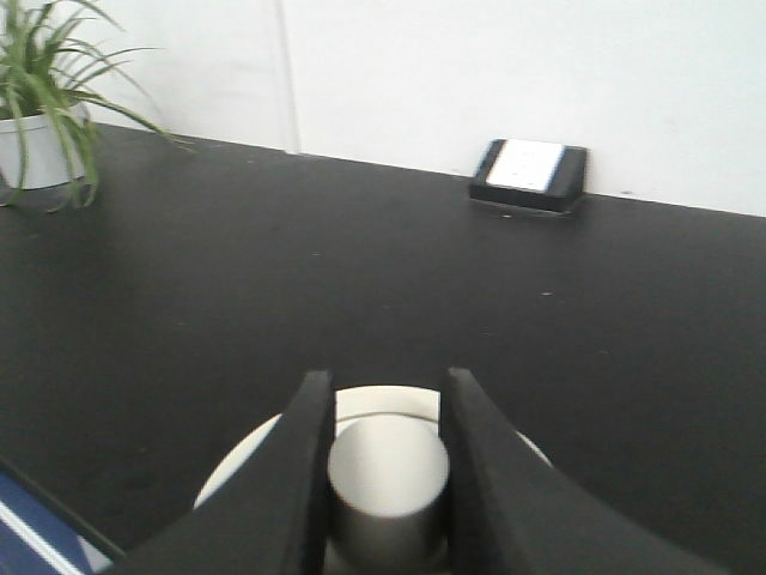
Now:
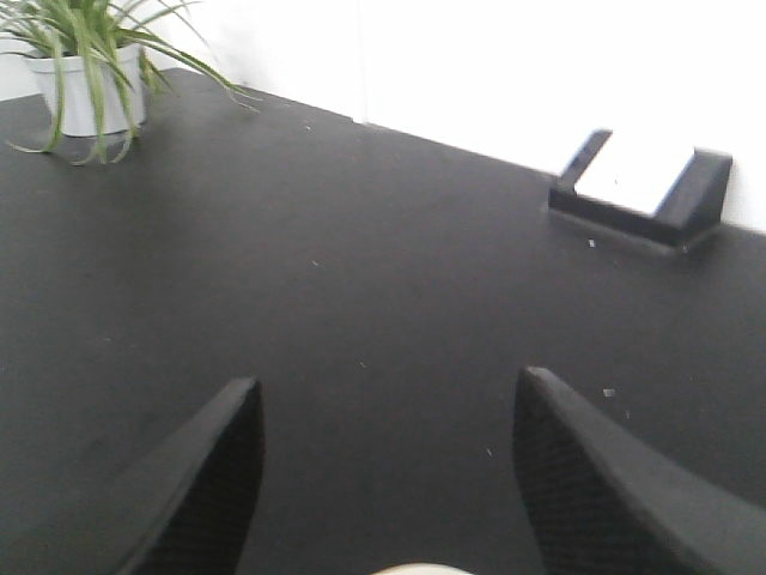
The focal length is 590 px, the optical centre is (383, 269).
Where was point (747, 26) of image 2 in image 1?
[585, 61]
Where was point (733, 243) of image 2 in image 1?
[593, 205]
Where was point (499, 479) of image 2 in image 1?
[497, 349]
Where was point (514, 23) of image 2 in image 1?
[422, 67]
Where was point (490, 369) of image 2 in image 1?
[468, 297]
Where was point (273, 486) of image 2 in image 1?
[360, 378]
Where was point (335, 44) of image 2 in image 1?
[265, 90]
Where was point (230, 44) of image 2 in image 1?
[153, 96]
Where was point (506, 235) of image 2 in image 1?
[445, 219]
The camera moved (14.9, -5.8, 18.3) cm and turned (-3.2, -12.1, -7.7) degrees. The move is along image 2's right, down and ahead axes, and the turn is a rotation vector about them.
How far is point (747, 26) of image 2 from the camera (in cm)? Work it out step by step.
Same point in image 1: (585, 61)
Lens distortion: small
With the camera's turn undone = (585, 61) rotated by (3.2, 12.1, 7.7) degrees = (777, 40)
Disparity in x = 777 - 747 = 30 px
Pixels from centre = 777 - 383 = 394 px
Depth = (focal length · move right - pixels from centre · move ahead) / disparity = (590 · 14.9 - 394 · 18.3) / 30 = (8791 - 7210.2) / 30 = 1580.8 / 30 = 52.7 cm
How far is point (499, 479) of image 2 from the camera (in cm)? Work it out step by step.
Same point in image 1: (497, 349)
Lens distortion: small
With the camera's turn undone = (497, 349) rotated by (3.2, 12.1, 7.7) degrees = (622, 344)
Disparity in y = 344 - 479 = -135 px
Pixels from centre = 344 - 269 = 75 px
Depth = (focal length · move down - pixels from centre · move ahead) / disparity = (590 · (-5.8) - 75 · 18.3) / (-135) = (-3422 - 1372.5) / (-135) = -4794.5 / (-135) = 35.5 cm
